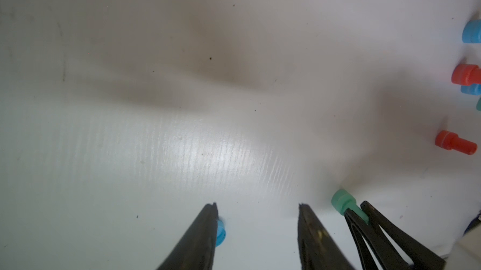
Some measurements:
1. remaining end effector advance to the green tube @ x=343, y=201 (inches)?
3.6 in.
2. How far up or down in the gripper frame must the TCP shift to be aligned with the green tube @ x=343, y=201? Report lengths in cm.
Down by 10.8 cm.
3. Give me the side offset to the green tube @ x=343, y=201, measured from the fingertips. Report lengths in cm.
Right by 10.8 cm.
